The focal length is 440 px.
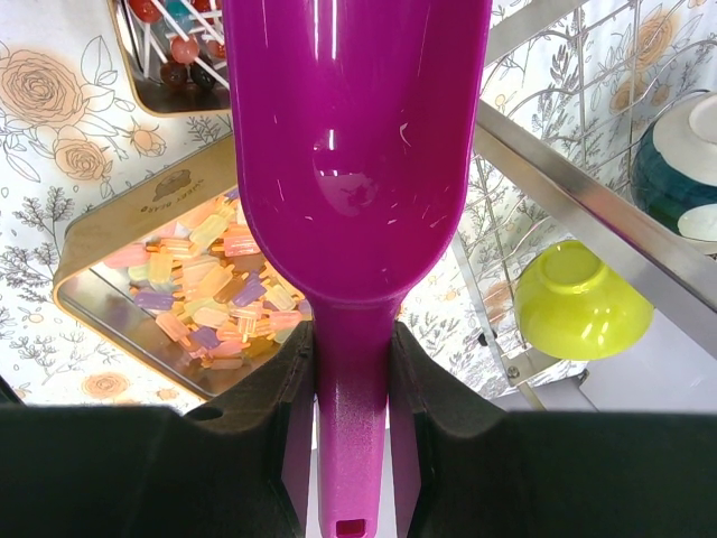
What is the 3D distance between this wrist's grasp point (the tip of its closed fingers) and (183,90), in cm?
17.1

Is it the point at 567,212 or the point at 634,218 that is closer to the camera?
the point at 634,218

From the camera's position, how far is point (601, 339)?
34.0 cm

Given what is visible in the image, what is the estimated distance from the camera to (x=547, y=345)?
36.6cm

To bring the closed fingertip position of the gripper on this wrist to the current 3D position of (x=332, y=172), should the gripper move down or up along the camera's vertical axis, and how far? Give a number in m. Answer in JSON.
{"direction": "up", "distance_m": 0.045}

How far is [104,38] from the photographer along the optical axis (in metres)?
0.22

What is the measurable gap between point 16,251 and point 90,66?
0.444 ft

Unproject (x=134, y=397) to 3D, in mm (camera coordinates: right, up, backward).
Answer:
(-211, -116, -412)

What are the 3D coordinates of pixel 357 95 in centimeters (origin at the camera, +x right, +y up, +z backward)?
(0.0, 4.3, -10.7)

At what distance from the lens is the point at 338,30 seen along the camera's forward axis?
0.10m

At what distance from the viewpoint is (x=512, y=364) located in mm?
494

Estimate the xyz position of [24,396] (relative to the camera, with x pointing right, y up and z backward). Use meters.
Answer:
(-0.283, -0.103, -0.367)

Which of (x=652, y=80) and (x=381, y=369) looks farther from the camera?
(x=652, y=80)

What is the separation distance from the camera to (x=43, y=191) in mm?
264

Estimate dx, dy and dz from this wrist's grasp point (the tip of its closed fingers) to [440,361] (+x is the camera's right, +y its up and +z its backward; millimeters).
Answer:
(103, -89, -398)

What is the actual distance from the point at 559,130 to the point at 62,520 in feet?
1.32

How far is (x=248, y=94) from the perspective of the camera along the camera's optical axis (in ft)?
0.32

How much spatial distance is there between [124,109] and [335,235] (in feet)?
0.66

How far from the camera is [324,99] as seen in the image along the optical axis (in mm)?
105

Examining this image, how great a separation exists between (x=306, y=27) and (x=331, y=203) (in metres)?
0.04

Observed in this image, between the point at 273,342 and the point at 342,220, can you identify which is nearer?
the point at 342,220

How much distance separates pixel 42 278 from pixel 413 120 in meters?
0.30

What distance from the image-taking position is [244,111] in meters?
0.10

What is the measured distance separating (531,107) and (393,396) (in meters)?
0.30

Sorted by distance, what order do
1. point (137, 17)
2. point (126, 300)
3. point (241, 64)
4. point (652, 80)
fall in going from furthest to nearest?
point (652, 80) > point (126, 300) > point (137, 17) > point (241, 64)

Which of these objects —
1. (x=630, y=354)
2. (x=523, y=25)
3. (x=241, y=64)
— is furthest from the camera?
(x=630, y=354)

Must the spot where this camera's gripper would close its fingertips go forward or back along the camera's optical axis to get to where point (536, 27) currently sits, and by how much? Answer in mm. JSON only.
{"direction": "forward", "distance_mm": 73}
